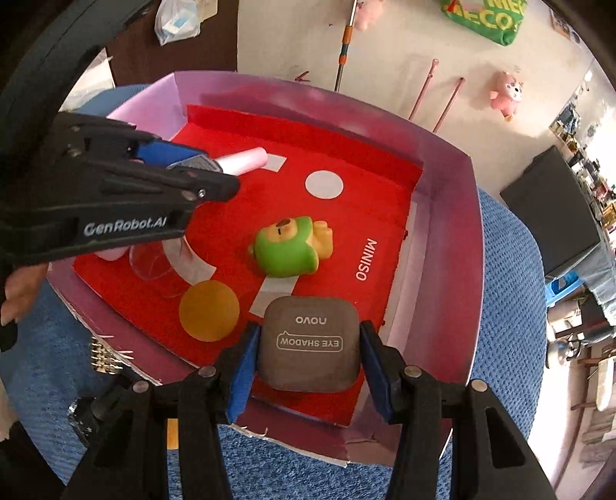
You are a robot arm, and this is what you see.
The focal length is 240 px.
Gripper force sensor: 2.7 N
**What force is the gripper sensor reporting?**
2.7 N

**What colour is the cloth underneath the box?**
Blue.

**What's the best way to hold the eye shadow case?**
Gently by its sides, keeping it closed.

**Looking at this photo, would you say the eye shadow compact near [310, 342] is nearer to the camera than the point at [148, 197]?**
No

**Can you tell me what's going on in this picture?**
Two grippers are working over an open pink box with a red lining, which holds a small green figurine and other little items, on a blue textured surface.

